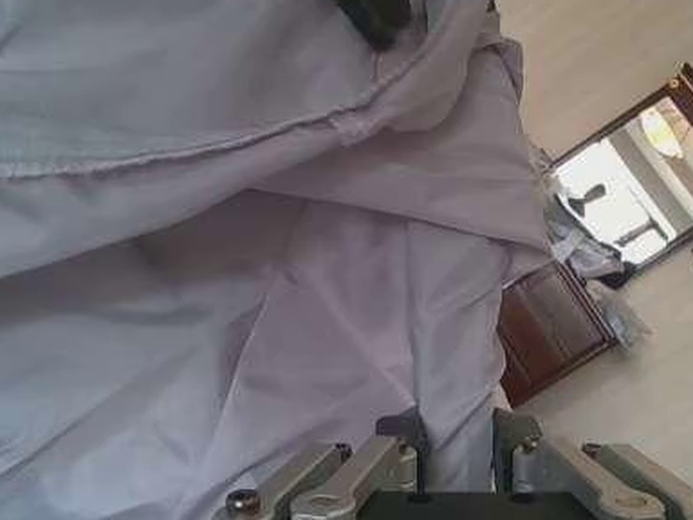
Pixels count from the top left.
Prompt: please estimate depth for the spot at pixel [580, 230]
(Unit: cm) Number only.
Response: 309

Prompt: camera to the spot at pixel [522, 20] distance pls
(Unit: cm) Number only.
Response: 374

Prompt: If you stretched a string from the spot at pixel [522, 20] straight to the spot at pixel [674, 60], how long would it be? (Unit: cm) Number only.
Response: 82

Prompt: depth from camera for the spot at pixel [562, 55]
(Unit: cm) Number only.
Response: 364

Prompt: How far off is the spot at pixel [668, 369] from whoever took this picture? (Unit: cm) Number only.
Response: 326

